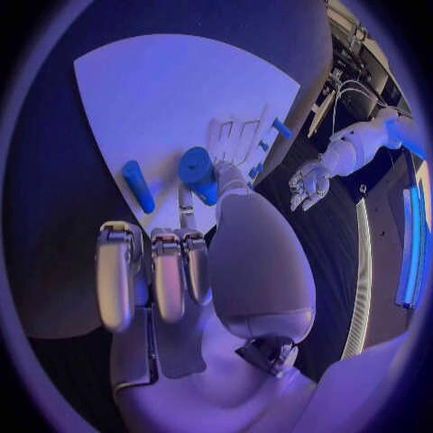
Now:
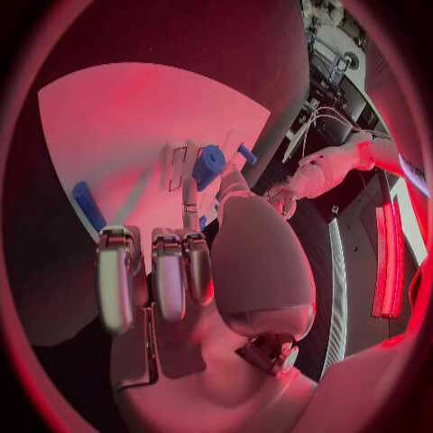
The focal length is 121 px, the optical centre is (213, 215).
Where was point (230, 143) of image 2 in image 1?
[266, 118]
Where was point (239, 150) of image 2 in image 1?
[273, 124]
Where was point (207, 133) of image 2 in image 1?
[246, 107]
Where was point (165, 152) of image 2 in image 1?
[211, 128]
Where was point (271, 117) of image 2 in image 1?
[301, 90]
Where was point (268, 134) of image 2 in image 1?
[297, 108]
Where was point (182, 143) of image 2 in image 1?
[228, 118]
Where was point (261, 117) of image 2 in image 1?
[292, 90]
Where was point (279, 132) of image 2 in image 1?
[306, 105]
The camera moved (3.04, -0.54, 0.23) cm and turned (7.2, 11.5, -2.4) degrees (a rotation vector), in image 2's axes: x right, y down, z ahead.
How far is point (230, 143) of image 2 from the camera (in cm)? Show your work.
Same point in image 1: (266, 118)
Lens distortion: too large to triangulate
Depth by eye ≈ 22.1 cm
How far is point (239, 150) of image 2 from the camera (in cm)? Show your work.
Same point in image 1: (273, 124)
Lens distortion: too large to triangulate
Depth by eye ≈ 24.5 cm
